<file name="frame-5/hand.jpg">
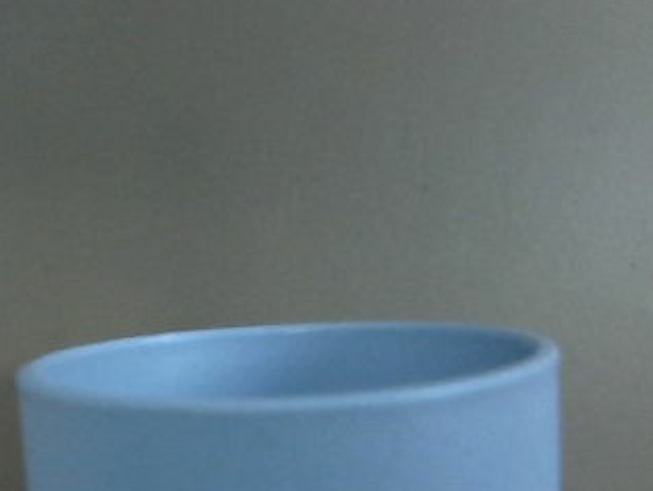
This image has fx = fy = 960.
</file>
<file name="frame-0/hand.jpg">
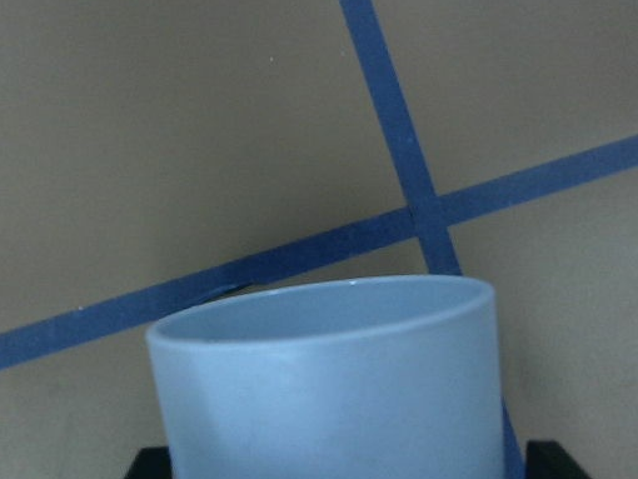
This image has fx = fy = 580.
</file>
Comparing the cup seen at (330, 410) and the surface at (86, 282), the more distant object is the surface at (86, 282).
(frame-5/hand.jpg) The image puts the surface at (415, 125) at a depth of 204 mm.
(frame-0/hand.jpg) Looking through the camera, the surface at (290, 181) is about 177 mm away.
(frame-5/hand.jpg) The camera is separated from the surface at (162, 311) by 186 mm.
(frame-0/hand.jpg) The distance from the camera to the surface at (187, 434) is 111 mm.
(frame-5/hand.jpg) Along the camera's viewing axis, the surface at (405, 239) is 200 mm out.
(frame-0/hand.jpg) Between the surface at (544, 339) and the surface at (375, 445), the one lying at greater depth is the surface at (544, 339).
